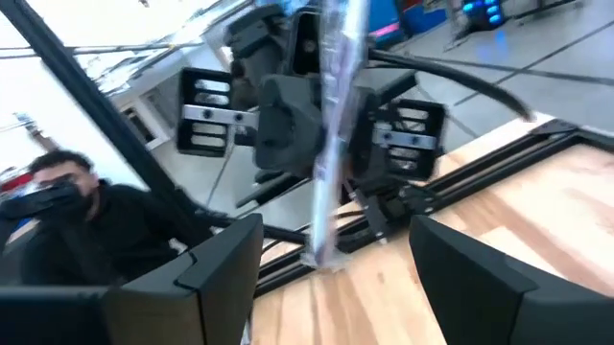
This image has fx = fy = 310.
Am I, at my fingertips, closer than 6.6 cm to the brush at [336, 126]? (yes/no) yes
